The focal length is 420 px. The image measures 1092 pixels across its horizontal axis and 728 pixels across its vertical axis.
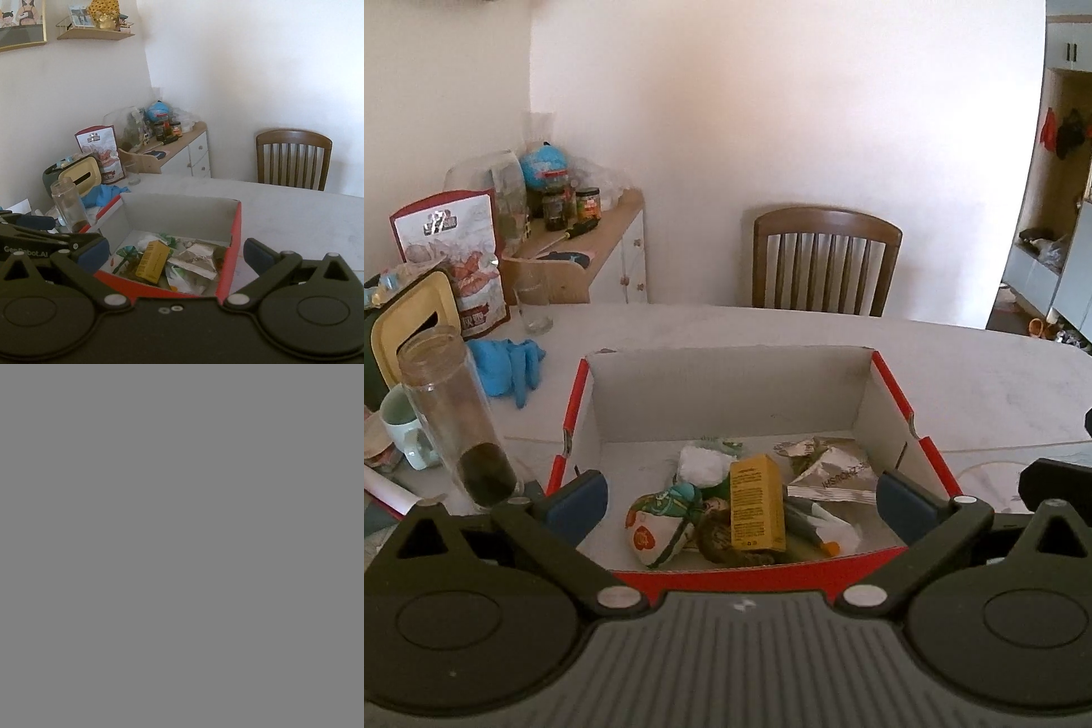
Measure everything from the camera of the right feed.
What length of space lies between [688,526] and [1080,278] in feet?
7.560

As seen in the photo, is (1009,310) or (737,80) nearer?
(737,80)

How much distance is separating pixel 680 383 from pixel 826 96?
2.674 feet

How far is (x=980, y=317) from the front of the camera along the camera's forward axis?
3.580 ft

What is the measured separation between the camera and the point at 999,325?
1984 millimetres

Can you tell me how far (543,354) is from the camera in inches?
18.69

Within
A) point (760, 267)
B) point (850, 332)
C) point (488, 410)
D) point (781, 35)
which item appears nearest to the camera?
point (488, 410)

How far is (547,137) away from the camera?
0.855 m

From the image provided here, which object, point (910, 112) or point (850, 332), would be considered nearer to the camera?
point (850, 332)

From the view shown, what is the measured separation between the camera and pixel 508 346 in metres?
0.426

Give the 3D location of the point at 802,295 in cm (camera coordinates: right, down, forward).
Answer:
(20.0, -18.5, 112.1)

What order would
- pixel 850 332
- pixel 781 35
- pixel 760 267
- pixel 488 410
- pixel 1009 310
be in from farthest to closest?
pixel 1009 310, pixel 760 267, pixel 781 35, pixel 850 332, pixel 488 410

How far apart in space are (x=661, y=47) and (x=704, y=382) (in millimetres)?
856

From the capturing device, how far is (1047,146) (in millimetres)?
1664

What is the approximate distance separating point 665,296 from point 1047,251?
2089 mm

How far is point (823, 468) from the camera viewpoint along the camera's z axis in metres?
0.292

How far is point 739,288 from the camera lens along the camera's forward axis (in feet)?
3.624

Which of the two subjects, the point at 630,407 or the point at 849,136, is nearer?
the point at 630,407

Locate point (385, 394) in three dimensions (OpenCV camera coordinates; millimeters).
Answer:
(-332, 26, 307)

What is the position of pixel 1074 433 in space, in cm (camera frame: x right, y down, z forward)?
(42.5, 8.2, 38.6)

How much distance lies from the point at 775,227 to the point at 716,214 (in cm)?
14.7

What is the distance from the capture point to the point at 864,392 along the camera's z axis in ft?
1.188

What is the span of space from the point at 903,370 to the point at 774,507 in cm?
30.2
